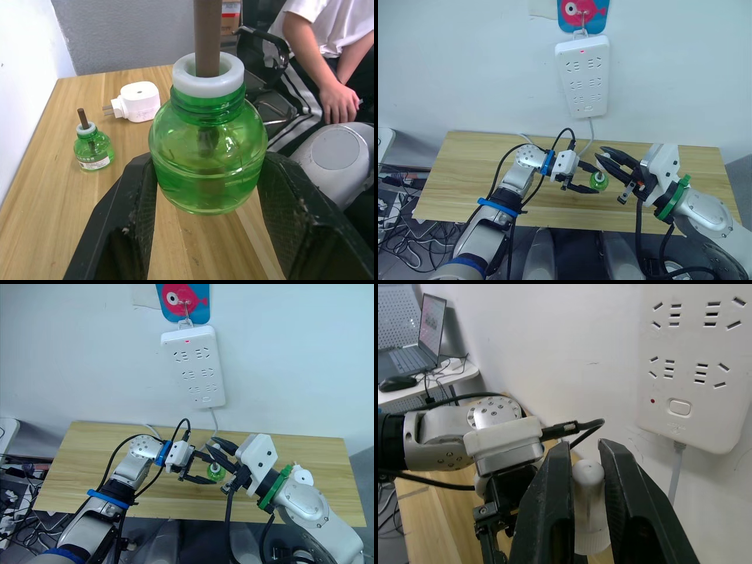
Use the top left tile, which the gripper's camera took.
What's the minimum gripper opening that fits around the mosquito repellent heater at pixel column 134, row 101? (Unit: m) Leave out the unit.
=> 0.072
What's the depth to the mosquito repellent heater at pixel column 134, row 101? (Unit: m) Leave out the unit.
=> 0.324
